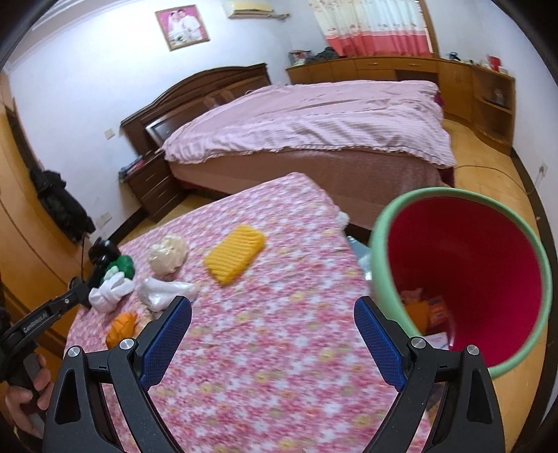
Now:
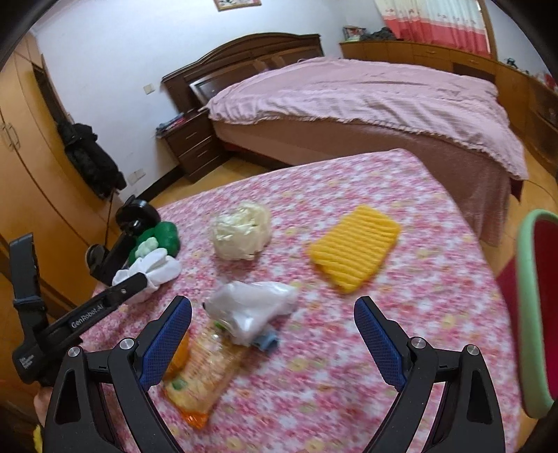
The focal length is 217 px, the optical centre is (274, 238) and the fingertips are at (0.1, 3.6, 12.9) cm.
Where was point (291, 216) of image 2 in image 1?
[201, 240]
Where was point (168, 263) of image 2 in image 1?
[125, 282]
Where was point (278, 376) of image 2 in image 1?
[184, 341]
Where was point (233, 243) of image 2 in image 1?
[159, 261]
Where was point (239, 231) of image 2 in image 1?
[161, 253]
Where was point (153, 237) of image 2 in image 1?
[115, 266]
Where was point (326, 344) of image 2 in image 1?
[211, 317]
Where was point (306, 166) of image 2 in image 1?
[219, 201]
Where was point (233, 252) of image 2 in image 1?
[160, 268]
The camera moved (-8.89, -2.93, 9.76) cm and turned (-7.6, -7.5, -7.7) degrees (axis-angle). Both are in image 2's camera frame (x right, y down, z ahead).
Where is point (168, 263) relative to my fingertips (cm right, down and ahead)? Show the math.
In image 1: (125, 282)
Lens distortion: too large to triangulate
Estimated depth ≈ 23.6 cm
Right of the camera ≈ -12.6 cm
Down from the camera ≈ 3.0 cm
Offset = (right, down, depth) - fingertips = (-12.6, 3.0, 23.6) - (0.1, 3.6, 12.9) = (-12.7, -0.6, 10.7) cm
Between the fingers? no
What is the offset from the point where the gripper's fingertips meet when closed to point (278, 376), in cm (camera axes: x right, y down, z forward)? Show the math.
In image 1: (184, 341)
Lens distortion: noticeable, but triangulation still works here
With the camera's turn undone = (184, 341) rotated by (7.6, 7.5, 7.7) degrees = (209, 294)
Disparity in y = 294 - 376 = -82 px
Pixels from centre = 294 - 238 = 56 px
Depth = (focal length × move down - pixels from centre × move ahead) / disparity = (217 × (-2.93) - 56 × 9.76) / (-82) = (-635.81 - 546.56) / (-82) = -1182.37 / (-82) = 14.4 cm
Right of the camera ≈ 0.3 cm
Down from the camera ≈ 10.8 cm
Offset = (right, down, depth) - fingertips = (0.3, 10.8, 14.4) - (0.1, 3.6, 12.9) = (0.2, 7.2, 1.5) cm
Between the fingers? no
